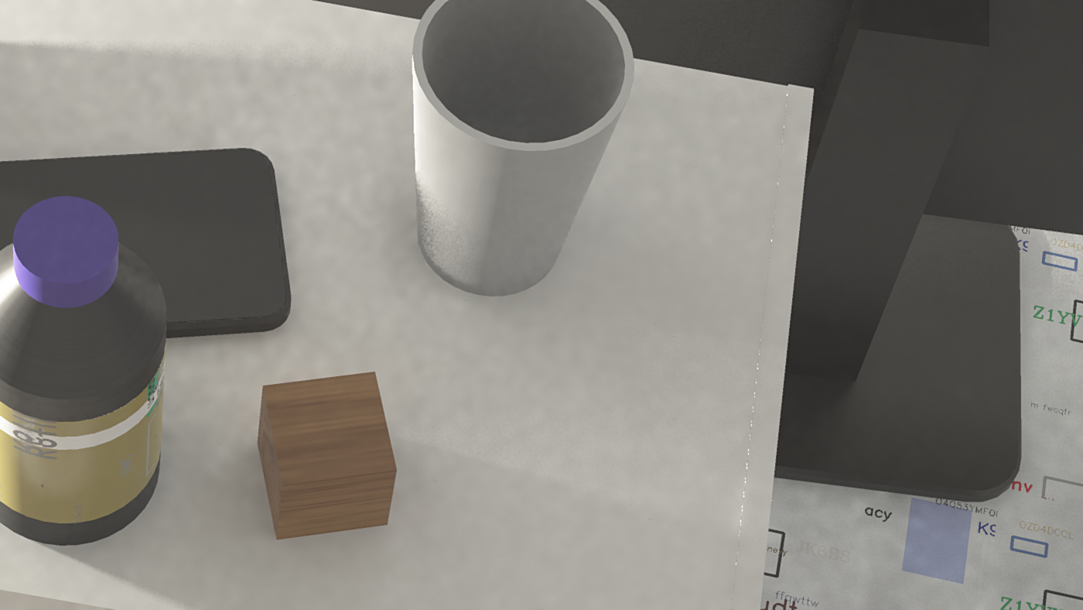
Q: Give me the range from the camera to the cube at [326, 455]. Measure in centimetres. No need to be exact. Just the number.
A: 99
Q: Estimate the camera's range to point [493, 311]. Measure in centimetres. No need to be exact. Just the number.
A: 107
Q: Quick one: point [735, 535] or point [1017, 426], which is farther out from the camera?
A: point [1017, 426]
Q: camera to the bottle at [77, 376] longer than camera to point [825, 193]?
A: No.
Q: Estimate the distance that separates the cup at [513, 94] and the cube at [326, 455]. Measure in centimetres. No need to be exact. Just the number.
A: 15
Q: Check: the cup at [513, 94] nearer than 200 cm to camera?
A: Yes.
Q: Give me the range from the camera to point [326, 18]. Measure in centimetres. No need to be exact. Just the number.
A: 113
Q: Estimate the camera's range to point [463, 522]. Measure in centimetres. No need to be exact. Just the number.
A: 103
